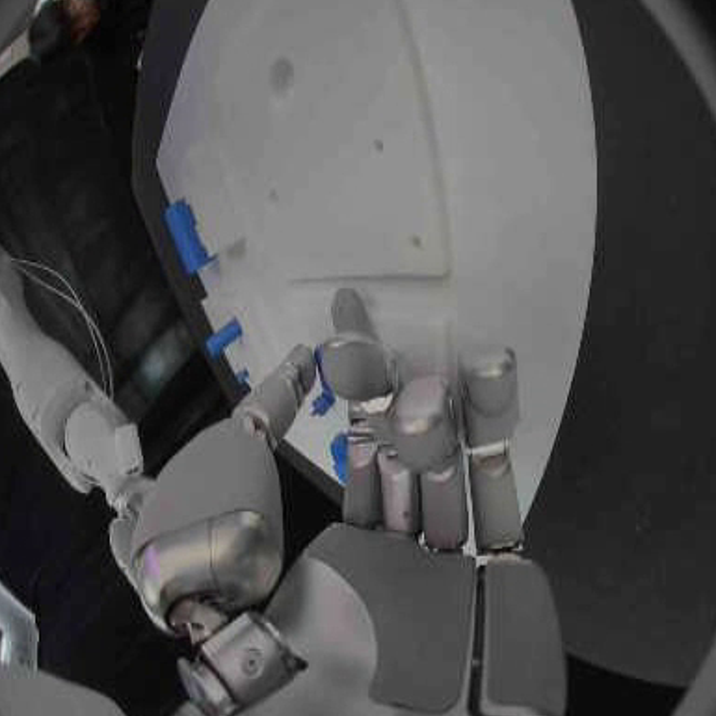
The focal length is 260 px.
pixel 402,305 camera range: 11.8 cm
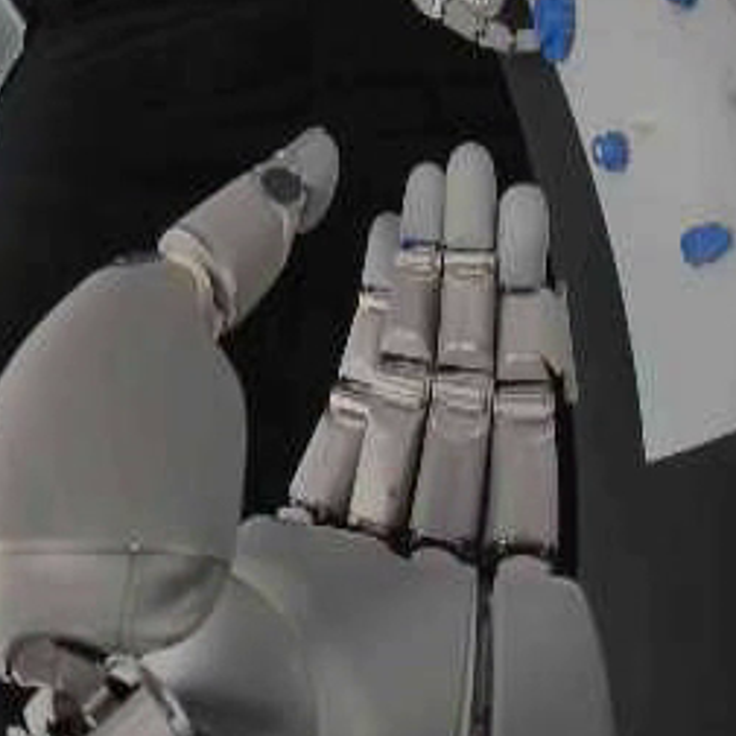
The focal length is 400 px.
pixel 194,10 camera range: 93.2 cm
